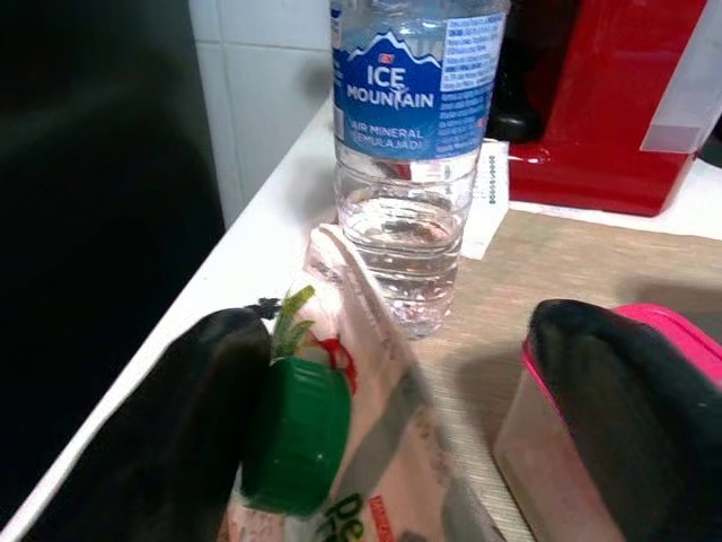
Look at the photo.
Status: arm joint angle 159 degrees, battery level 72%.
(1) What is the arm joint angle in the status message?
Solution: The arm joint angle is 159 degrees.
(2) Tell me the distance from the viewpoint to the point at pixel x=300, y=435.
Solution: 8.3cm
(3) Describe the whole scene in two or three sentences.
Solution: A clear water bottle with a blue label stands on a table, behind a pale printed packet with a picture of red chillies. A pink and white object is on the right, and a glossy red object is in the background near a white tiled wall. Blurry dark gripper fingers are visible on both sides.
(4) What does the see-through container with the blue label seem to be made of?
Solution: Clear plastic
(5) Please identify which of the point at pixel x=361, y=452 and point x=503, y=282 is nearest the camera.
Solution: the point at pixel x=361, y=452
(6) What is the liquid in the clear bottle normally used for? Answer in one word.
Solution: Drinking
